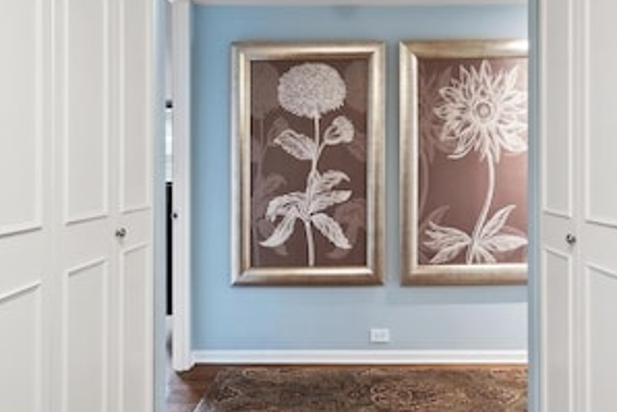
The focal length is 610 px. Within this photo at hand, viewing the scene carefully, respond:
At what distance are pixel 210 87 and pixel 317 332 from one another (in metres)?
1.77

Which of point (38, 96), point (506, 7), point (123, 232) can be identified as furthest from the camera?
point (506, 7)

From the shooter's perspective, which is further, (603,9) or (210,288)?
(210,288)

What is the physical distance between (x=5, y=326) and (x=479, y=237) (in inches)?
117

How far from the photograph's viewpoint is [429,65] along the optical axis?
12.9ft

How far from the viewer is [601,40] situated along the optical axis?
1.85m

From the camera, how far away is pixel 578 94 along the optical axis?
6.72 feet

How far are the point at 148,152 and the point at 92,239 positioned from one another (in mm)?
619

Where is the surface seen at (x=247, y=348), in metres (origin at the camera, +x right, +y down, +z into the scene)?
(-0.37, 0.94, 4.18)

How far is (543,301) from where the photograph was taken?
8.14ft

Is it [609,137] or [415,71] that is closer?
[609,137]

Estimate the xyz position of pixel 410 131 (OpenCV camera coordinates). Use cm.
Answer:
(69, -49, 396)

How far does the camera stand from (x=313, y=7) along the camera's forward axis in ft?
13.4

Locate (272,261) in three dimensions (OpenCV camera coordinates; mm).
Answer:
(-210, 365, 4126)

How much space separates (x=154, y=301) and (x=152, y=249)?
0.23 m

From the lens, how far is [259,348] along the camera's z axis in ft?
13.7

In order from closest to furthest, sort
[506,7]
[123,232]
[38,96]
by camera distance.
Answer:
[38,96] → [123,232] → [506,7]

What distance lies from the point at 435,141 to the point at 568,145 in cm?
181

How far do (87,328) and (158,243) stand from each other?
756mm

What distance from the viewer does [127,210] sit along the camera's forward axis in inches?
95.5

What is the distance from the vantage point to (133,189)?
2492 mm

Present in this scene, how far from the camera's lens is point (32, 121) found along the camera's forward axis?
171 cm

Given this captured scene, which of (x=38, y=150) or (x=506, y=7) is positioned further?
(x=506, y=7)
